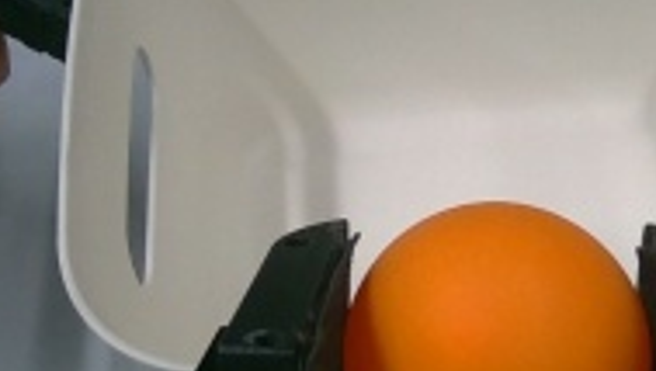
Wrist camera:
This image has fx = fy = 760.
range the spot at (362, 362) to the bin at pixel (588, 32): 28.6 cm
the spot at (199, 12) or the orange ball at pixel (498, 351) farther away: the spot at (199, 12)
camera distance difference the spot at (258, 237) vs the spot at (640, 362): 24.9 cm
